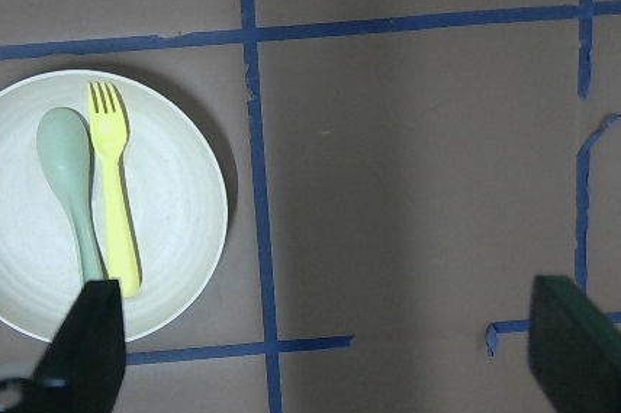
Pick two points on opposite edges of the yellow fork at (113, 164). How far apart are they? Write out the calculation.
True size ≈ 16.1 cm
Edge pixels: (104, 82), (129, 298)
Apparent size = √((129 - 104)² + (298 - 82)²) = 217 px
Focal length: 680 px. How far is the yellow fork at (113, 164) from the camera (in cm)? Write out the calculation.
Distance = focal length · true size / apparent size = 680 · 16.1 / 217 = 50.5 cm
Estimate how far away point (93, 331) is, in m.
0.123
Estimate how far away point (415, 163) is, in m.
0.500
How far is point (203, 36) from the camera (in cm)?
48.0
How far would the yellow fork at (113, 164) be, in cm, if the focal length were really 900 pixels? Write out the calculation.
Distance = focal length · true size / apparent size = 900 · 16.1 / 217 = 66.8 cm
